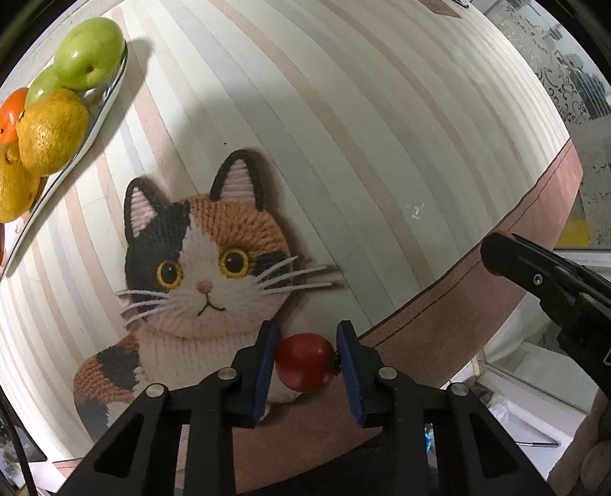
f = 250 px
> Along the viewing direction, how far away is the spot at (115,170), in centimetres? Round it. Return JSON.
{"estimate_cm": 12}
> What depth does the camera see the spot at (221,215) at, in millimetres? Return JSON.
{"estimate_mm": 126}
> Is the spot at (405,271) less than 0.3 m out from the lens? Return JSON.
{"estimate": true}
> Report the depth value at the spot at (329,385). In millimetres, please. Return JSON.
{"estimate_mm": 129}
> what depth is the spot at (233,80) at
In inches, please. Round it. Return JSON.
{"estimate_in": 5}
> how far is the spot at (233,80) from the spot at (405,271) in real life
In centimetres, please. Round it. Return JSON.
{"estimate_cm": 16}
